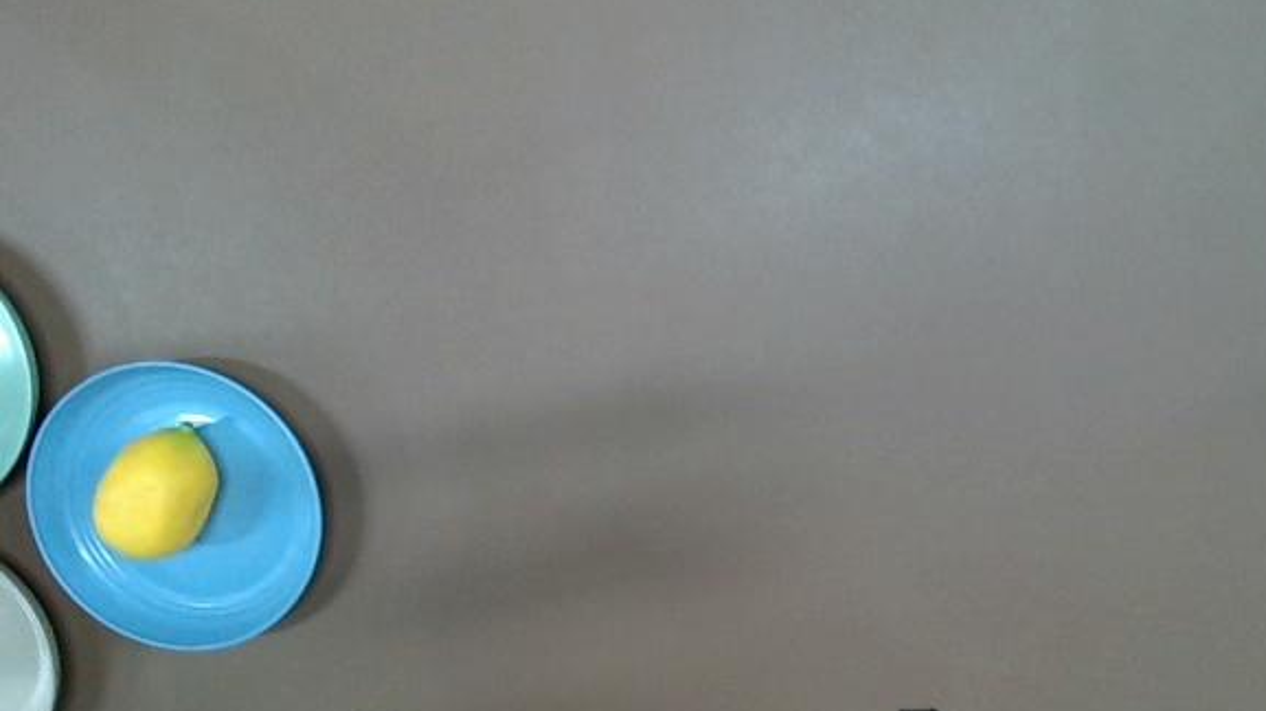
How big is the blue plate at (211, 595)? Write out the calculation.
Actual span ~ 18.9 cm
Edges: (29, 505), (319, 505)
Span in the image = 319 - 29 = 290 px
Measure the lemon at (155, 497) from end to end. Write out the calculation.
Actual span ~ 7.2 cm
Edges: (129, 445), (181, 549)
Span in the image = sqrt((181 - 129)**2 + (549 - 445)**2) = 116 px
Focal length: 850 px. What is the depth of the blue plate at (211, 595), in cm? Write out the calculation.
Depth = focal length * actual span / span in the image = 850 * 18.9 / 290 = 55.4 cm
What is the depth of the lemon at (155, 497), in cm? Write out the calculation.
Depth = focal length * actual span / span in the image = 850 * 7.2 / 116 = 52.8 cm
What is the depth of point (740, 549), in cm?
56.6
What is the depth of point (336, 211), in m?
0.535
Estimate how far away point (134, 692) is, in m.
0.602
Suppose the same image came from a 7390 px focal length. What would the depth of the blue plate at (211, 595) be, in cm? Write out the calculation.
Depth = focal length * actual span / span in the image = 7390 * 18.9 / 290 = 481.6 cm
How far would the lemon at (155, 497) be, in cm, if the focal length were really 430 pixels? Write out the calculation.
Depth = focal length * actual span / span in the image = 430 * 7.2 / 116 = 26.7 cm
